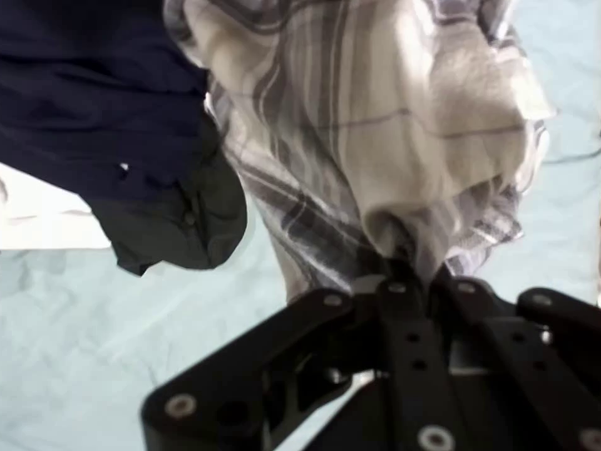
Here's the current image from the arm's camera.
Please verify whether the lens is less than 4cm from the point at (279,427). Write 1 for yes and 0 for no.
0
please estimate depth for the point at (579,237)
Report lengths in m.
Close to 0.676m.
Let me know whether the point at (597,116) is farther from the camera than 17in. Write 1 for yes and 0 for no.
1
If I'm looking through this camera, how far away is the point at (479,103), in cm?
Close to 13.0cm.
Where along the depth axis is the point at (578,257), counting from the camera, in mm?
The point at (578,257) sits about 703mm away.
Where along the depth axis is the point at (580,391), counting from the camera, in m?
Its depth is about 0.077m.
